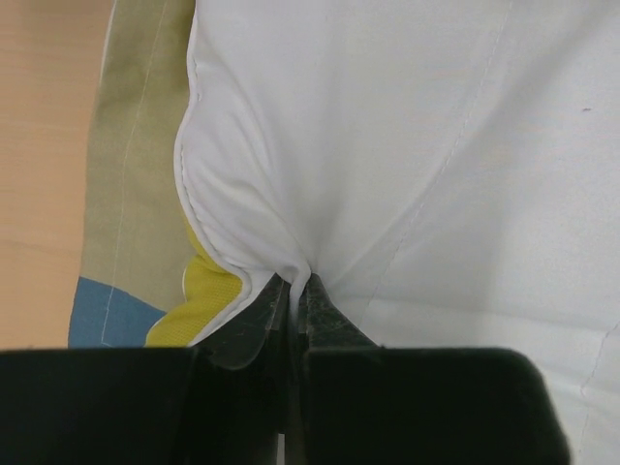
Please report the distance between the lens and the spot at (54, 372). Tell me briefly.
Somewhere near 3.3 cm.

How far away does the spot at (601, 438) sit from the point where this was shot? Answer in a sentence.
The camera is 15.9 cm from the spot at (601, 438).

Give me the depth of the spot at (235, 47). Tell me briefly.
About 18.5 cm from the camera.

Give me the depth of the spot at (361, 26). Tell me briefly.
Somewhere near 17.9 cm.

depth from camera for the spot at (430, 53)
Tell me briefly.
About 17.5 cm from the camera.

